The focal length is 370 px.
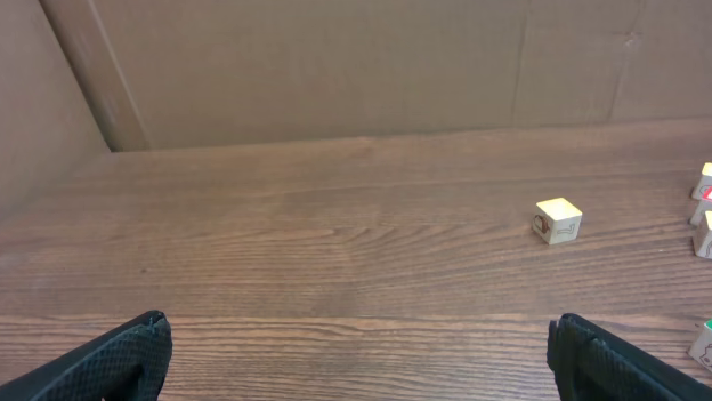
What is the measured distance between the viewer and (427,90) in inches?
22.73

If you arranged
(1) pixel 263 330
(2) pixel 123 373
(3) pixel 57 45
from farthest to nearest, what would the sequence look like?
(3) pixel 57 45, (1) pixel 263 330, (2) pixel 123 373

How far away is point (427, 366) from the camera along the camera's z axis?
26.1cm

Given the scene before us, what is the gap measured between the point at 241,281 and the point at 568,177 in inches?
15.48

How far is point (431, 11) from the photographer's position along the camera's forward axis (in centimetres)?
52.0

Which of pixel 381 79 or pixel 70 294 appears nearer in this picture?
pixel 70 294

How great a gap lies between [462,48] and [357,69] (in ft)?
0.521

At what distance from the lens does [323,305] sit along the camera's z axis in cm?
31.9

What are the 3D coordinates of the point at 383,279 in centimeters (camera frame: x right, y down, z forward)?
(2.5, 7.2, 33.8)

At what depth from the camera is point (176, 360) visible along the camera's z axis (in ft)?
0.943

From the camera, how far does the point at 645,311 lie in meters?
0.278

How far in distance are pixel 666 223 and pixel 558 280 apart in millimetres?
148

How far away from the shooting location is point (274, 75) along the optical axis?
60.2 centimetres

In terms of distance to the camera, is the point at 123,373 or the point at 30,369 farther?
the point at 30,369

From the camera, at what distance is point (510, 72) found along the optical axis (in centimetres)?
54.7

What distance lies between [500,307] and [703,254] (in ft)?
0.622

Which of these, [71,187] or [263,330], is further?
[71,187]

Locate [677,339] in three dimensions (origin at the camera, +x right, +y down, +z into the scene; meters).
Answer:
(0.226, 0.098, 0.256)

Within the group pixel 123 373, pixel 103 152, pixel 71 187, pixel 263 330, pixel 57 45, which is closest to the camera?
pixel 123 373

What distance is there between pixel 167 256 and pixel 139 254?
0.037m

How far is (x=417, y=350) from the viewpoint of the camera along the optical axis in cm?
27.3

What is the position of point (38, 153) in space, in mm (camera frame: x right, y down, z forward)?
(-508, -75, 590)

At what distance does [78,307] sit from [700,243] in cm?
56.5
